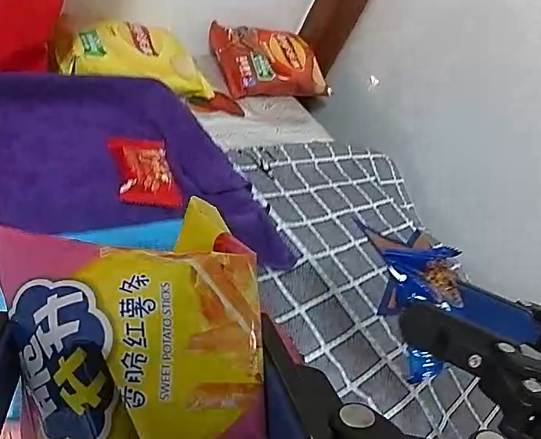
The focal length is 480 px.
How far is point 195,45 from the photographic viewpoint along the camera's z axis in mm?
656

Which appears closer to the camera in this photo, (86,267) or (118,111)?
(86,267)

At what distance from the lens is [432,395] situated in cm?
39.2

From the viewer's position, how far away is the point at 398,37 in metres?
0.687

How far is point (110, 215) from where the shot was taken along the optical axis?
1.170 ft

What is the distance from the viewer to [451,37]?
2.047 feet

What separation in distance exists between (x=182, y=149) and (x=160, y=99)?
2.72 inches

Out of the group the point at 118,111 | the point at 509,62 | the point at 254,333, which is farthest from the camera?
the point at 509,62

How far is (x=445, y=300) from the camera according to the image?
208 millimetres

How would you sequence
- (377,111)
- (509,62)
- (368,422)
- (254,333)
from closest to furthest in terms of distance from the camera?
1. (368,422)
2. (254,333)
3. (509,62)
4. (377,111)

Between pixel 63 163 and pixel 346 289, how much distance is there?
0.903 ft

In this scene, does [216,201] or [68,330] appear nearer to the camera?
[68,330]

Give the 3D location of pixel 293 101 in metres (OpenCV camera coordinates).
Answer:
(0.038, -0.171, 0.696)

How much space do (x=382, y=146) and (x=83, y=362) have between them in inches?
27.71

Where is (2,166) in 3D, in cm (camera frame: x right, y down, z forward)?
(-21.2, -4.3, 34.1)

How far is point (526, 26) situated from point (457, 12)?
108 mm

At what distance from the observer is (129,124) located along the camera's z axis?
452 mm

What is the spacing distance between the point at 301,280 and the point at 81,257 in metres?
0.329

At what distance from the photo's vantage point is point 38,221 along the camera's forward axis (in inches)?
12.61

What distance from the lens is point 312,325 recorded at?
15.34 inches

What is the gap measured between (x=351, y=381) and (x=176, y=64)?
0.389 meters

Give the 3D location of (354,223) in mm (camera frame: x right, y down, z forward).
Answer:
(92, 5, 523)

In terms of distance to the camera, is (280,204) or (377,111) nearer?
(280,204)
